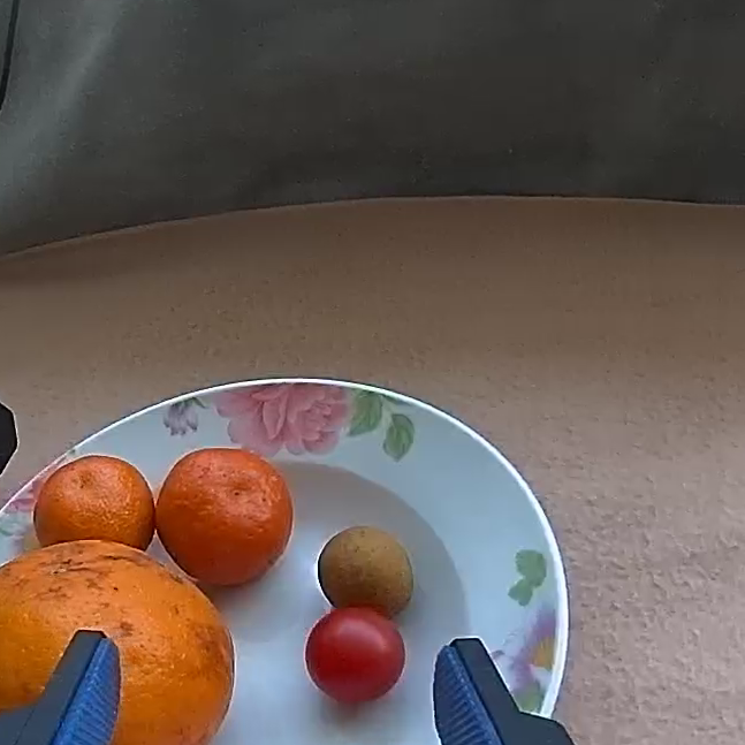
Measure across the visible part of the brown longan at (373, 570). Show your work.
Physical size ≈ 2.6 cm
Opposite edges: (318, 560), (414, 579)
Size in pixels = √((414 − 318)² + (579 − 560)²) = 98 px
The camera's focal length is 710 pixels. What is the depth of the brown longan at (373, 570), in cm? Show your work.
Distance from the camera = focal length × physical size ÷ size in pixels = 710 × 2.6 ÷ 98 = 18.8 cm
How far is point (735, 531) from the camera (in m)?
0.186
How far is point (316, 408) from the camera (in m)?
0.232
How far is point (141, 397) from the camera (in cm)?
30.1
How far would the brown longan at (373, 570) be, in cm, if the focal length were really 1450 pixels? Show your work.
Distance from the camera = focal length × physical size ÷ size in pixels = 1450 × 2.6 ÷ 98 = 38.5 cm
